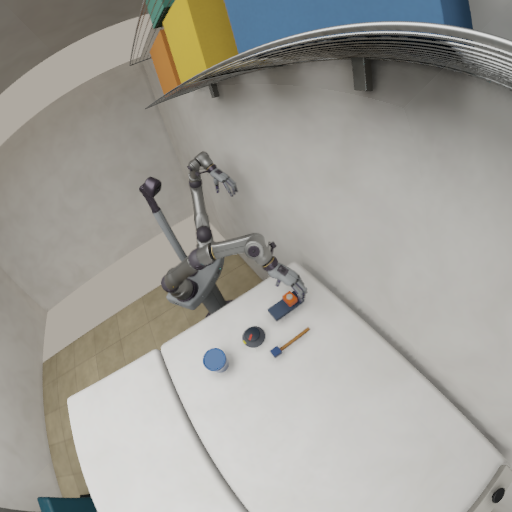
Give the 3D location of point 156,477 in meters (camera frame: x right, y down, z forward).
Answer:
(-0.407, 0.907, 0.495)

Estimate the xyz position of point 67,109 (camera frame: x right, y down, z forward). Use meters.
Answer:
(-2.407, -1.871, 1.588)

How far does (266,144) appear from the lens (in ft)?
2.967

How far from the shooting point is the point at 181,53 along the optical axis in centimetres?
40.0

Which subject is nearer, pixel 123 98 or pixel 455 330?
pixel 455 330

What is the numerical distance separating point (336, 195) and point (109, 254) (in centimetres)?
357.4

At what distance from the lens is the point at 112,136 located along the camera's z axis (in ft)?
7.180

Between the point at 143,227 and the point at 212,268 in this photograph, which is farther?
the point at 143,227

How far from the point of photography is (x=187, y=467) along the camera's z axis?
53.7cm

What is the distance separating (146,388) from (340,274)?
3.484 feet

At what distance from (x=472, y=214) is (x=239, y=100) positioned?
1.011 metres

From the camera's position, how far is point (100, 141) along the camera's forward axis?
2.125m

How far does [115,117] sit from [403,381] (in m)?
3.659

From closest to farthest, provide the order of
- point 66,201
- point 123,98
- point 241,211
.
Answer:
point 241,211, point 123,98, point 66,201

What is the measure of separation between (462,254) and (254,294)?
35.27 inches

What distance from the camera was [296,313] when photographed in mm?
954

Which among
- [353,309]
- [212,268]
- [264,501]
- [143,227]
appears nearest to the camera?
[264,501]

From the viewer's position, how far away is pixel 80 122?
180.6cm

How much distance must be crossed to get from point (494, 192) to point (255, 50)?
504mm

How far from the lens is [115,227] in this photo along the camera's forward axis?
2.905 meters

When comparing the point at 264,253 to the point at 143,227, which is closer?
the point at 264,253

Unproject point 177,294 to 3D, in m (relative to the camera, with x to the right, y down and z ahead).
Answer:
(-0.463, 0.227, 1.222)

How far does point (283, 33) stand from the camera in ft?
0.600
